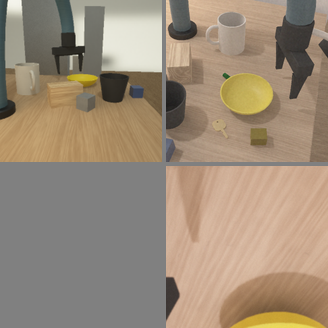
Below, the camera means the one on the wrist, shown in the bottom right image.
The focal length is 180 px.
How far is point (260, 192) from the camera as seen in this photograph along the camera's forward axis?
0.391 feet

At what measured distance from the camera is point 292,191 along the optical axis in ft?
0.384

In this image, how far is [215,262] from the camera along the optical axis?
15.1 cm

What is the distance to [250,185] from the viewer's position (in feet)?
0.386

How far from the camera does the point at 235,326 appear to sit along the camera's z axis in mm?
149

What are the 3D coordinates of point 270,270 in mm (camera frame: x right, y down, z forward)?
(20, 20, 151)

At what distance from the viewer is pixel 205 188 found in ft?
0.399

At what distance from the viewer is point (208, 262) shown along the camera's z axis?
0.497ft

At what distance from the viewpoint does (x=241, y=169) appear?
0.114 m

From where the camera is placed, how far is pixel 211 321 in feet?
0.619
